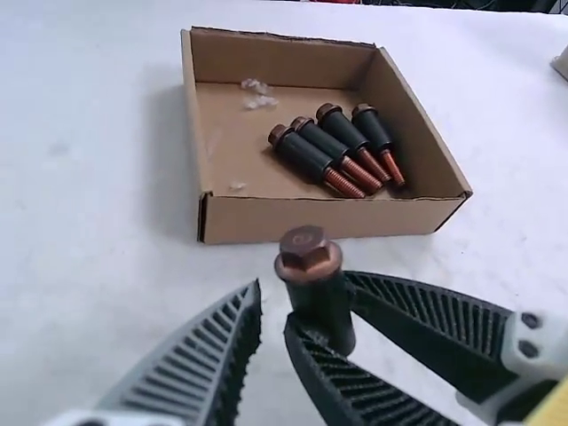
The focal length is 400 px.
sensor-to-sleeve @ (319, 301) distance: 117 millimeters
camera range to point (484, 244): 274 millimeters
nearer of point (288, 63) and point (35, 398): Point (35, 398)
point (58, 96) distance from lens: 302 millimeters
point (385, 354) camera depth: 214 millimeters
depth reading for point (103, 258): 227 millimeters
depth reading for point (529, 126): 376 millimeters
